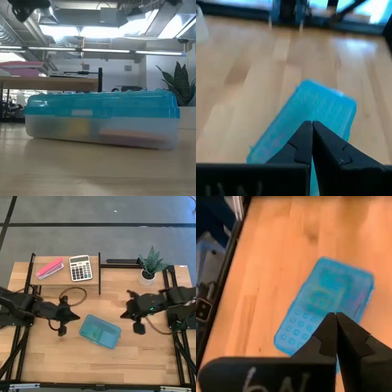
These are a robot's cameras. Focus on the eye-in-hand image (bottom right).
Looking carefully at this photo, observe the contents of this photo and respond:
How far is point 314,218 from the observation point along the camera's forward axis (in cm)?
51.9

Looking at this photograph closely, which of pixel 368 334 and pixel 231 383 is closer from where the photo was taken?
pixel 231 383

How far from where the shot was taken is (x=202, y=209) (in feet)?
3.31

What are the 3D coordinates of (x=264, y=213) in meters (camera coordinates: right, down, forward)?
(-0.091, -0.255, 0.565)

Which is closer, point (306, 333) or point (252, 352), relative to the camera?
point (306, 333)

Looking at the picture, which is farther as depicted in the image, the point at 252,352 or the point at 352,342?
the point at 252,352

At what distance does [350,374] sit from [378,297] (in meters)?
0.36

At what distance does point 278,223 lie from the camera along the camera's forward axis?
53.1 cm

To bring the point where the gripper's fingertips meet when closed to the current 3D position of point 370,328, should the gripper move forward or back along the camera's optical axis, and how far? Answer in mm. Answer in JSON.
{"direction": "forward", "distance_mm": 250}

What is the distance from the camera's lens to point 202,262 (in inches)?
59.85

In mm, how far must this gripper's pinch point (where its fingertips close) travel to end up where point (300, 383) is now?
76

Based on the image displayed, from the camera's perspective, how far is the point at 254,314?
40.8 cm

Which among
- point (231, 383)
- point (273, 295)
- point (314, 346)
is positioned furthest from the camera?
point (273, 295)

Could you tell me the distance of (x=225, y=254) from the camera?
1.625 ft

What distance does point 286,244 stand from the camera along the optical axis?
48.7 centimetres

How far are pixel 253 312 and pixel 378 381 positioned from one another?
0.38 meters

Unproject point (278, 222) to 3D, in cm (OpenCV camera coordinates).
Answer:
(-4.3, -21.2, 53.2)

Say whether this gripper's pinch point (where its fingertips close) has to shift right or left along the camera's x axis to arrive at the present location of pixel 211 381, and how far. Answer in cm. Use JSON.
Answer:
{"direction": "left", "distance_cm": 3.9}

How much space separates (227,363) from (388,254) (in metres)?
0.48

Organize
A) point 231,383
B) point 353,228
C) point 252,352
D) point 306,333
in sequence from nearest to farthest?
1. point 231,383
2. point 306,333
3. point 252,352
4. point 353,228

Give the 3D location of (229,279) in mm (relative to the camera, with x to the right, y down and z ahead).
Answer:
(-160, -36, 464)

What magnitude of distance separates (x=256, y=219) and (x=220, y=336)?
0.36 metres

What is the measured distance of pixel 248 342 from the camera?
38.3 centimetres

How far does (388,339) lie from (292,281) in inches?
9.76

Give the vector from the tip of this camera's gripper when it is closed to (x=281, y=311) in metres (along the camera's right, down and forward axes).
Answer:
(-0.049, 0.020, 0.292)

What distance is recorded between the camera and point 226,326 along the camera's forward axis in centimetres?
40.8
